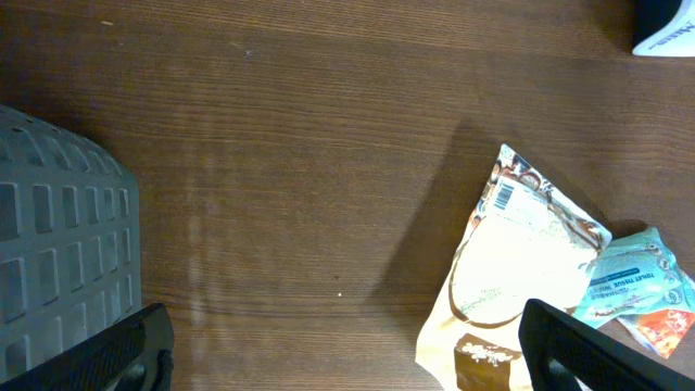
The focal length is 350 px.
Would you need to add to the grey crate seen at x=68, y=189's x-coordinate to reach the centre's x?
Answer: yes
Which vertical edge of the frame is the closest one to the snack bag seen at x=534, y=242, left or right?
Answer: right
